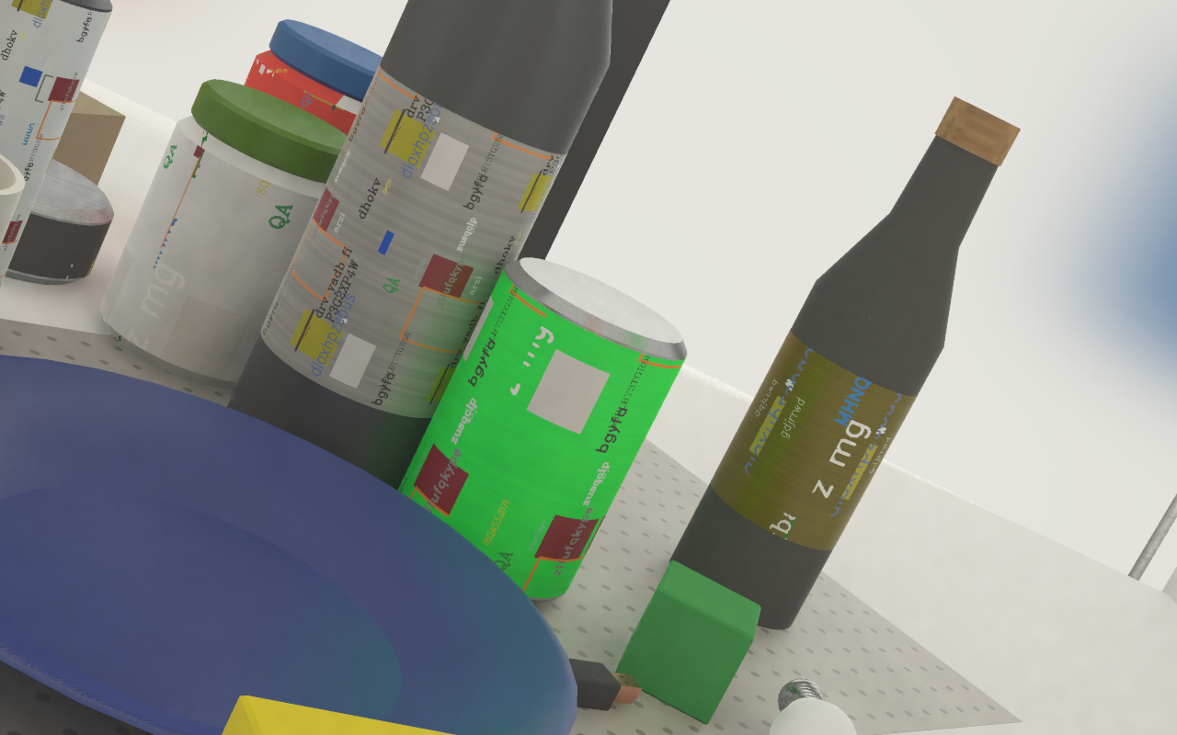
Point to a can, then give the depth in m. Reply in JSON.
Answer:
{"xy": [544, 420], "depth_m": 0.603}

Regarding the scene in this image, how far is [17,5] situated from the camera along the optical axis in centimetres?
57.0

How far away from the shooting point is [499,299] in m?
0.615

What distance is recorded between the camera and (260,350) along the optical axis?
641 mm

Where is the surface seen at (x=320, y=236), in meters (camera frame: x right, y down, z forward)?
(-0.097, -0.047, 0.625)

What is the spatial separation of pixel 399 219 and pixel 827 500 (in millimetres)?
224

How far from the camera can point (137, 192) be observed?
91.5 cm

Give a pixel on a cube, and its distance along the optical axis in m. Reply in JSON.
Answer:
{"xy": [690, 641], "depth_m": 0.600}

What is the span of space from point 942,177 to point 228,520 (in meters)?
0.317

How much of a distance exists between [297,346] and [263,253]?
0.061 metres

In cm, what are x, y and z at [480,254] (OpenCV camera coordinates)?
(-3.9, -4.1, 62.0)

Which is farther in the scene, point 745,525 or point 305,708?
point 745,525

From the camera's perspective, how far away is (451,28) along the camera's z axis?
596 millimetres

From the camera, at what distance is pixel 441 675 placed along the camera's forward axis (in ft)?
1.725

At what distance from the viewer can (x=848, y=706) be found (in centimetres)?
68.8

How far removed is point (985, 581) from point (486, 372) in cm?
46.8

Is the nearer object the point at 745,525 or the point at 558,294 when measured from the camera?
the point at 558,294

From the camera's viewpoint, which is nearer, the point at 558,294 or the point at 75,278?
the point at 558,294

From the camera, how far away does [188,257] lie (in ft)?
2.190
